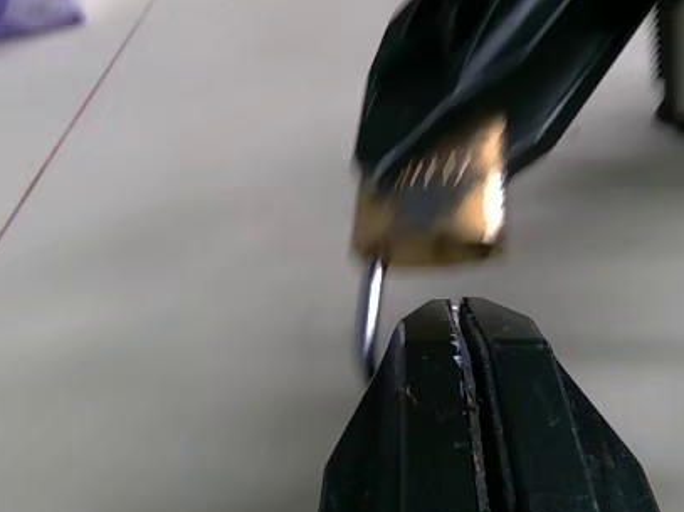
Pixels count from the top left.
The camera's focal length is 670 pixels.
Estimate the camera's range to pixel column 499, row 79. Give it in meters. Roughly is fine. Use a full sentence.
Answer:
Measured from the camera, pixel column 499, row 79 is 0.09 m away.
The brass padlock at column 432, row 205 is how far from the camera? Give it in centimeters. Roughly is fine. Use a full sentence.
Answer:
The brass padlock at column 432, row 205 sits 9 cm from the camera.
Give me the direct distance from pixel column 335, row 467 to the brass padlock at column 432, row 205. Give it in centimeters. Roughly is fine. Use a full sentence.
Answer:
The distance from pixel column 335, row 467 to the brass padlock at column 432, row 205 is 4 cm.
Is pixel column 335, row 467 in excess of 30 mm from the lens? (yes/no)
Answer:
yes
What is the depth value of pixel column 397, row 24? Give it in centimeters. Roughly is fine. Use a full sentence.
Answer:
In this image, the depth of pixel column 397, row 24 is roughly 10 cm.
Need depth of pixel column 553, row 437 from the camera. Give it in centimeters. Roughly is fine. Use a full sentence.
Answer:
Pixel column 553, row 437 sits 6 cm from the camera.
